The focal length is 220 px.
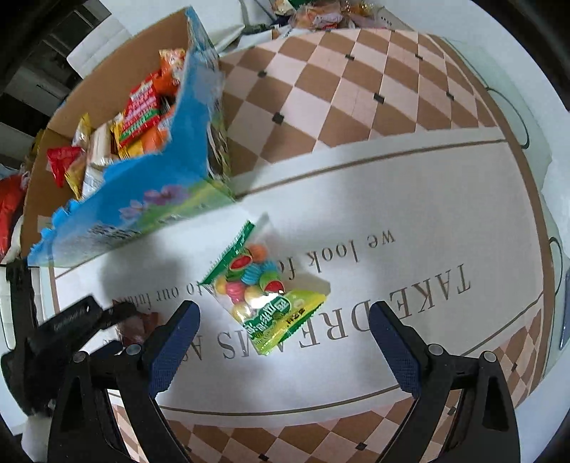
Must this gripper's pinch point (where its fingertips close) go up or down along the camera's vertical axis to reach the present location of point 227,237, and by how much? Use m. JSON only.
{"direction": "up", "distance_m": 0.041}

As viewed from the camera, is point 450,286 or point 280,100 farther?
point 280,100

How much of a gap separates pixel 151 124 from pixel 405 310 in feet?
0.96

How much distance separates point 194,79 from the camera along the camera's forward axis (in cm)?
10.7

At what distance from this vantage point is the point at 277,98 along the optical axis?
20.4 cm

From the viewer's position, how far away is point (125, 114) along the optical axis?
17.7 cm

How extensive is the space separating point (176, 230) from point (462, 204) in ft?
0.96

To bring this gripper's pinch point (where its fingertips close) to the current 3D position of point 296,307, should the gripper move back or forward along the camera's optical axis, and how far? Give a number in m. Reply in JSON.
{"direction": "forward", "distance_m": 0.029}

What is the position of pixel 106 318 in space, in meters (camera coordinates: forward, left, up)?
(0.129, 0.145, -0.063)

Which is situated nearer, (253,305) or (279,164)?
(253,305)

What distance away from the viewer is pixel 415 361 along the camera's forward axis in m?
0.06

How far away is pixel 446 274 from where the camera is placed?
0.16 m

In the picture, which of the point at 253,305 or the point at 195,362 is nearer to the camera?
the point at 253,305

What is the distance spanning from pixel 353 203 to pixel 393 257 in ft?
0.19

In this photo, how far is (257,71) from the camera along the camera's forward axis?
21.4cm

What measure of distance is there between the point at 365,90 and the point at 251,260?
0.22 metres

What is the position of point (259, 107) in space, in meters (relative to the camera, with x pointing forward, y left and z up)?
(0.206, 0.026, 0.146)

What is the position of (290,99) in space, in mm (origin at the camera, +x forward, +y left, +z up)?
(202, -8, 153)

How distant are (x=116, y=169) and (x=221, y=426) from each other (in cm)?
26.7

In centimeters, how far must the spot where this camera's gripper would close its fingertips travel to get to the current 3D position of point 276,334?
4.9

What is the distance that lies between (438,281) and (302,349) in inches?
5.45

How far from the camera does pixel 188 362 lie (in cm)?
19.1

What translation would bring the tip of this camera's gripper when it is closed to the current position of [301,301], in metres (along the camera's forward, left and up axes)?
(0.031, -0.012, -0.008)

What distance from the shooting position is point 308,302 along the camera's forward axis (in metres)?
0.16

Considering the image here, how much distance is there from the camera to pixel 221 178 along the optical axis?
0.16m
